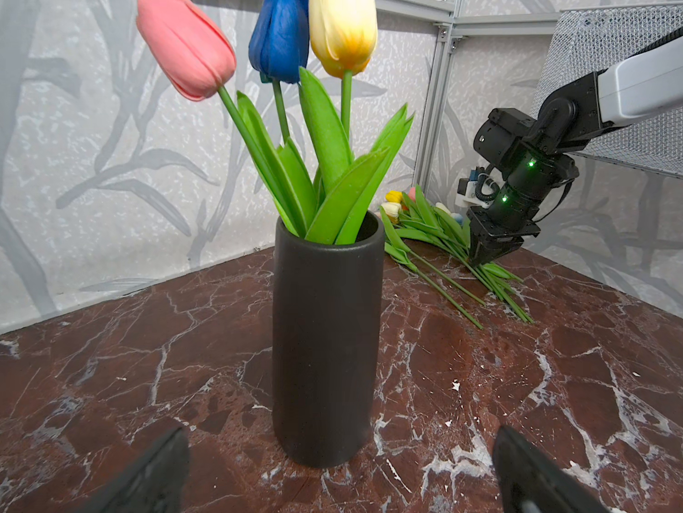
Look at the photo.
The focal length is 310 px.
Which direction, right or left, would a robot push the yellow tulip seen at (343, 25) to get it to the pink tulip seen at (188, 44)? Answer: Left.
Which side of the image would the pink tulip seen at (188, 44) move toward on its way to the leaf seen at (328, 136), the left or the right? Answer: Right.
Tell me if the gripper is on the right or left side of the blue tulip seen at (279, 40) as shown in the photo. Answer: Right.
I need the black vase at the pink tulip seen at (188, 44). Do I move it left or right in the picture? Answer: Left.
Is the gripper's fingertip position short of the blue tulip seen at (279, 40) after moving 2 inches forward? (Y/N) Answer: Y.
